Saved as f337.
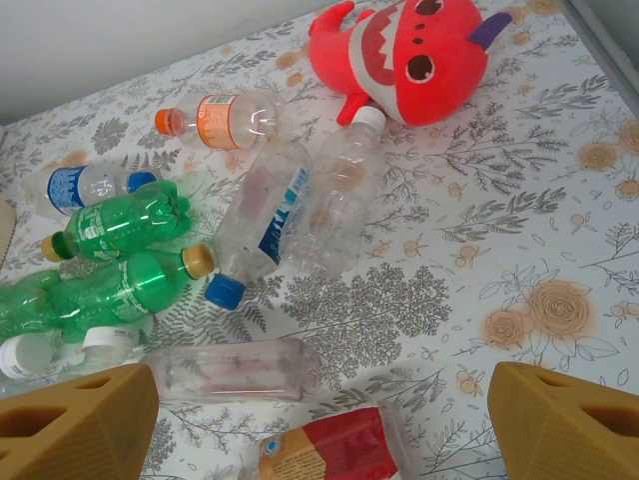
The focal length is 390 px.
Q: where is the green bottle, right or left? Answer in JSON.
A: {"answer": "left"}
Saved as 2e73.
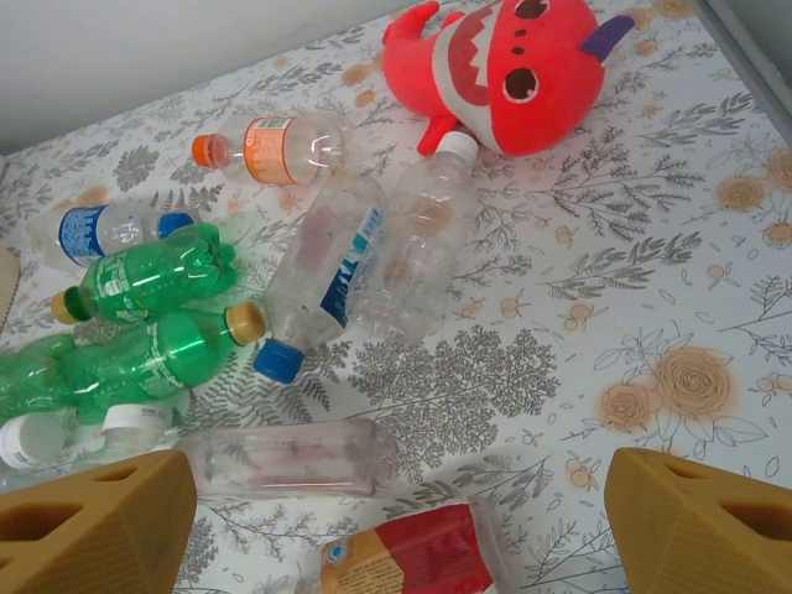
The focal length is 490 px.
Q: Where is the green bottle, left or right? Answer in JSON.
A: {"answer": "left"}
